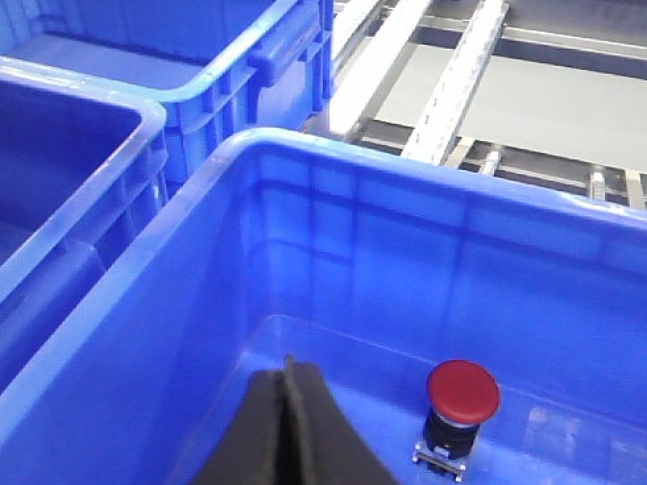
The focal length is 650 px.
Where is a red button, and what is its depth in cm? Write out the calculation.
Location: (463, 389)
Endpoints: (449, 420), (476, 365)
Span in pixels = √((476 - 449)² + (420 - 365)²) = 61 px
Physical span ≈ 3.5 cm
Depth = focal length · physical span / span in pixels = 650 · 3.5 / 61 = 37.3 cm
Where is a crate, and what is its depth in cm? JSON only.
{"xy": [216, 27], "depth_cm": 74.1}
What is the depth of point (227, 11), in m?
0.723
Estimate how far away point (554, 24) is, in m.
0.925
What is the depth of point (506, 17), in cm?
94.3
